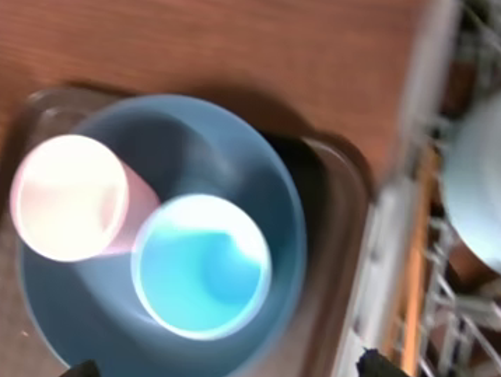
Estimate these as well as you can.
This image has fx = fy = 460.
1. Tell me how wide the light-blue cup at x=202, y=262 is. (in cm) Reply in plain English.
The light-blue cup at x=202, y=262 is approximately 7.9 centimeters in width.
